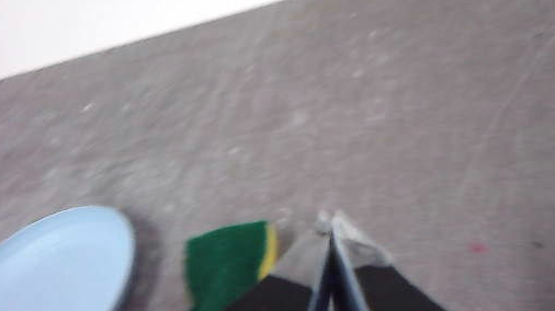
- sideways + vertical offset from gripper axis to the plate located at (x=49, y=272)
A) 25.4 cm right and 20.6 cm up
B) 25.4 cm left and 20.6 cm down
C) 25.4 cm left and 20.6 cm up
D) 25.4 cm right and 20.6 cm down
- B)
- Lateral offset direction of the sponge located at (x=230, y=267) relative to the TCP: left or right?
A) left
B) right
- A)
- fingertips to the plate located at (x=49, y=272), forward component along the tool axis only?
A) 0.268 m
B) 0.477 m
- A)
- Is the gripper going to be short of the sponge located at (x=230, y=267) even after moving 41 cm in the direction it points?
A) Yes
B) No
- B)
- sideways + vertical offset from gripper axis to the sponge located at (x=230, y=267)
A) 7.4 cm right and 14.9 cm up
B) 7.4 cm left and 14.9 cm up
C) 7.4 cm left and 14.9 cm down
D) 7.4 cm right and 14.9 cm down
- C)
